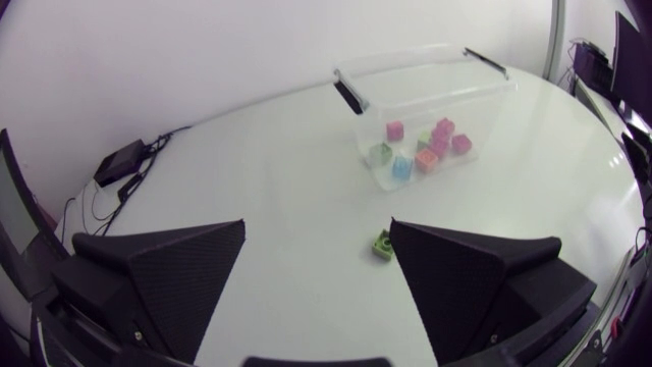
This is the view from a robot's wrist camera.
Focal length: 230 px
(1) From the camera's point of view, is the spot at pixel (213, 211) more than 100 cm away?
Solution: no
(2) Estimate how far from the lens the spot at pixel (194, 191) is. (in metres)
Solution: 0.466 m
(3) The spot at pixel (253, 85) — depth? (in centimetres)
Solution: 65.8 cm
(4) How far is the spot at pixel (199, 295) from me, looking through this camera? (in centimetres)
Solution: 6.3 cm
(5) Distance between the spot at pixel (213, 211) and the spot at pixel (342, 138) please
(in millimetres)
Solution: 309 mm
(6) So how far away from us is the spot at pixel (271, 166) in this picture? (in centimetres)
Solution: 47.4 cm
